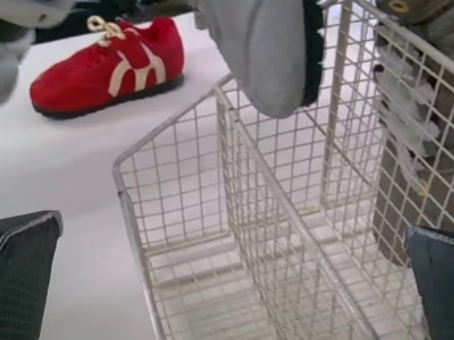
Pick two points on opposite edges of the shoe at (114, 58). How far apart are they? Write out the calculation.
Real span ≈ 15.8 cm
Edge pixels: (33, 82), (180, 40)
Span in pixels = √((180 − 33)² + (82 − 40)²) = 153 px
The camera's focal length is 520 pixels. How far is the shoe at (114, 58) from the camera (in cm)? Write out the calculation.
Distance = focal length × real span ÷ span in pixels = 520 × 15.8 ÷ 153 = 53.7 cm
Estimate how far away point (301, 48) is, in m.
0.199
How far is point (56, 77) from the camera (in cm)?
51.0
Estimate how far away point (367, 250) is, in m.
0.334
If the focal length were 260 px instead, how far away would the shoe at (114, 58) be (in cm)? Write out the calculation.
Distance = focal length × real span ÷ span in pixels = 260 × 15.8 ÷ 153 = 26.8 cm
